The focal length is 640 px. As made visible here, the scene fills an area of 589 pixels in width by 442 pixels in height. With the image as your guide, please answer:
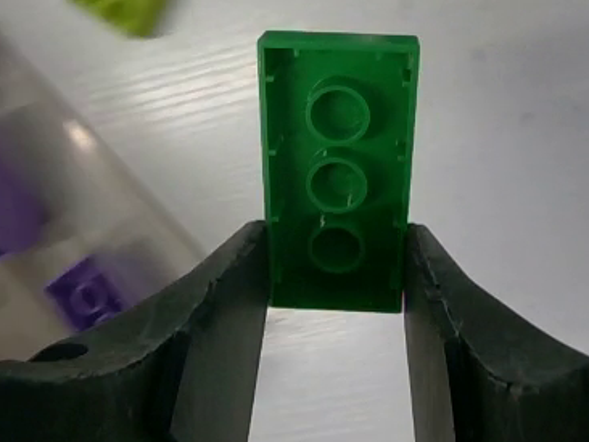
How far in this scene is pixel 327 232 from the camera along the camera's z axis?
0.14 m

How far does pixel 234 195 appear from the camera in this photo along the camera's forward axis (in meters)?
0.28

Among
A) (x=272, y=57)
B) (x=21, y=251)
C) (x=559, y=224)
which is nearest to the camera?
(x=272, y=57)

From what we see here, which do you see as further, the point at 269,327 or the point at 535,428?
the point at 269,327

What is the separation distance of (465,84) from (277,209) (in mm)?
133

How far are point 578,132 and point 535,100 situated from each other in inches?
0.83

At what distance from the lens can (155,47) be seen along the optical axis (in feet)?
0.89

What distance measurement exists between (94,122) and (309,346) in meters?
0.14

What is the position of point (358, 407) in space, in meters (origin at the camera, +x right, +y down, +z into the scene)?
(0.029, 0.083, 0.290)

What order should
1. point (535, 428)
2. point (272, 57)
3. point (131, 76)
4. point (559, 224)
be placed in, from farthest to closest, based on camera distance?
point (131, 76) > point (559, 224) > point (272, 57) > point (535, 428)

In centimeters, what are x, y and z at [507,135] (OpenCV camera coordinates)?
(8.5, -3.4, 24.2)

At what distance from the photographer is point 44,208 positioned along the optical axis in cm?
30.4

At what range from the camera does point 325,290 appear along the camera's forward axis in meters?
0.15

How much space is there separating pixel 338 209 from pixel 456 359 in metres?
0.07

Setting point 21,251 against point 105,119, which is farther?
point 21,251

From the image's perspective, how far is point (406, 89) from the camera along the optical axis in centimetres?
12.5

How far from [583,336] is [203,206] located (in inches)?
6.71

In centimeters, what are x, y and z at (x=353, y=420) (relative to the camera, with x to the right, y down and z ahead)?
(2.7, 8.9, 29.2)

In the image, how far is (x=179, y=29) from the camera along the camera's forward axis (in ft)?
0.87

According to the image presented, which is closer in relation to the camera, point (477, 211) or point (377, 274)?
point (377, 274)

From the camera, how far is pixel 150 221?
11.49 inches

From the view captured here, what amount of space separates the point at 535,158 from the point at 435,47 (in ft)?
0.20

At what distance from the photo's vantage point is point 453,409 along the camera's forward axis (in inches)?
2.64
